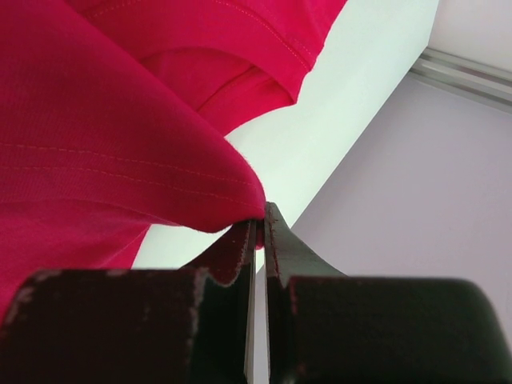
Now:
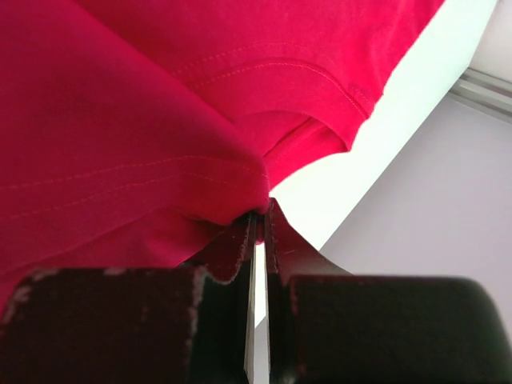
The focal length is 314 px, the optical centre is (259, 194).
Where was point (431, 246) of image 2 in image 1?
[397, 218]
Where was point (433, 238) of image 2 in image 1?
[399, 210]
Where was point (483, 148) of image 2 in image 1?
[445, 124]
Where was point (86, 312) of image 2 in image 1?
on the gripper
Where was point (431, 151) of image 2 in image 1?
[396, 129]
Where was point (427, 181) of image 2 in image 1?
[393, 157]
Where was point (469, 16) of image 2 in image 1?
out of view
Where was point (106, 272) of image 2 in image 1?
on the gripper
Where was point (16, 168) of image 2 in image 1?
out of view
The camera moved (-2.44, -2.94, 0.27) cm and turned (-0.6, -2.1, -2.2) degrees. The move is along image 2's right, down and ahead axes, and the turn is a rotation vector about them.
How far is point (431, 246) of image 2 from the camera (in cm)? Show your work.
Same point in image 1: (397, 218)
Lens distortion: small
With the camera's turn undone = (397, 218) rotated by (0.6, 2.1, 2.2) degrees = (410, 221)
Parallax in y = 221 - 246 = -25 px
Pixels from centre = 221 - 194 = 27 px
Depth = (focal length * move down - pixels from centre * move ahead) / parallax = (314 * (-2.94) - 27 * 0.27) / (-25) = (-923.16 - 7.29) / (-25) = -930.45 / (-25) = 37.2 cm
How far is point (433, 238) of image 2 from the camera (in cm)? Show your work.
Same point in image 1: (399, 210)
Lens distortion: small
With the camera's turn undone = (399, 210) rotated by (0.6, 2.1, 2.2) degrees = (412, 213)
Parallax in y = 213 - 238 = -25 px
Pixels from centre = 213 - 194 = 19 px
Depth = (focal length * move down - pixels from centre * move ahead) / parallax = (314 * (-2.94) - 19 * 0.27) / (-25) = (-923.16 - 5.13) / (-25) = -928.29 / (-25) = 37.1 cm
